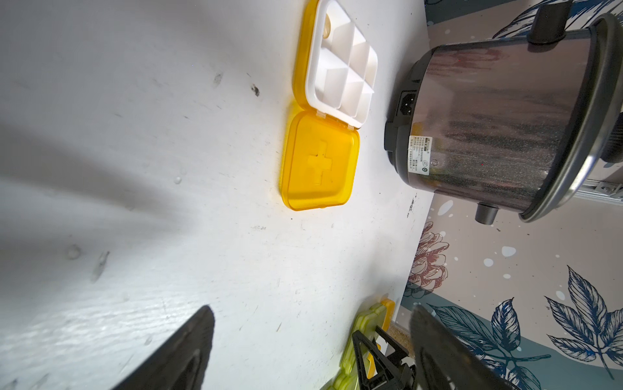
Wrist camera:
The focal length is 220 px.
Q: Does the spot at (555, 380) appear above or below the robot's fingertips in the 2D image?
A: below
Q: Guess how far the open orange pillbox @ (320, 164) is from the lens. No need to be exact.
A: 8 in
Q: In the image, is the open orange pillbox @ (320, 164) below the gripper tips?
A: no
